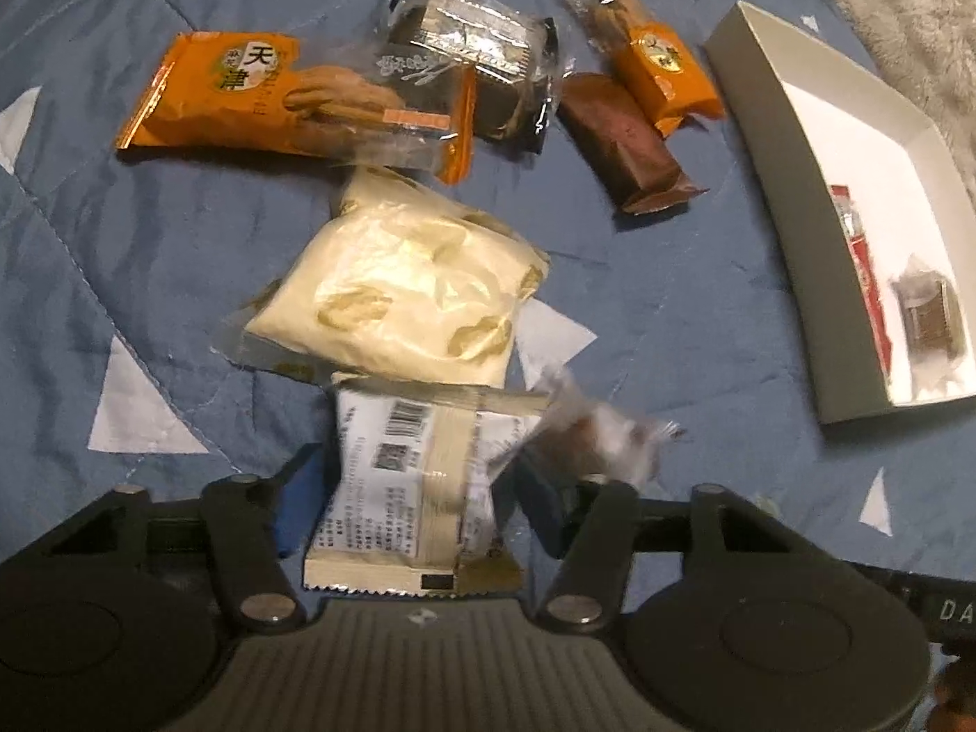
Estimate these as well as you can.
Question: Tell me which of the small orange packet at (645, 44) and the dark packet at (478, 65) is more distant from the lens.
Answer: The small orange packet

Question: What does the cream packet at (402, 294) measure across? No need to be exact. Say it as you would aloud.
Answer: Seven centimetres

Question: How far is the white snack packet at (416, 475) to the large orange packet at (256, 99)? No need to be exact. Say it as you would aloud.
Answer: Thirteen centimetres

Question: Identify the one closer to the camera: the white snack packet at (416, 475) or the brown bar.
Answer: The white snack packet

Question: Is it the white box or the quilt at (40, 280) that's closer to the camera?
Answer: The quilt

